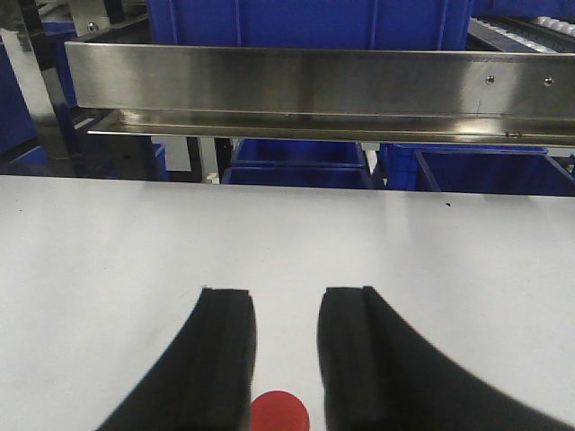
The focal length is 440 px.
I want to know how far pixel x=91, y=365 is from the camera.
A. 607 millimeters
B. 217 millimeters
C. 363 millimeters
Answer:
C
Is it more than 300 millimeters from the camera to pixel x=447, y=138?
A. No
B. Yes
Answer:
B
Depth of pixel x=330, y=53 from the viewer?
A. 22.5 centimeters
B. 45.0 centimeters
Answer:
B
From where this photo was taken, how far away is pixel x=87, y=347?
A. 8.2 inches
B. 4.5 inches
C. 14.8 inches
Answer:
C
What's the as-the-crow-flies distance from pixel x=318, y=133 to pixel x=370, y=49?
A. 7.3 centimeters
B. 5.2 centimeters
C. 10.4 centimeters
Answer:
C
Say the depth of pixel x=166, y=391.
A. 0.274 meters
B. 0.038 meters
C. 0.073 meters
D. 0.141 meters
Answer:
C
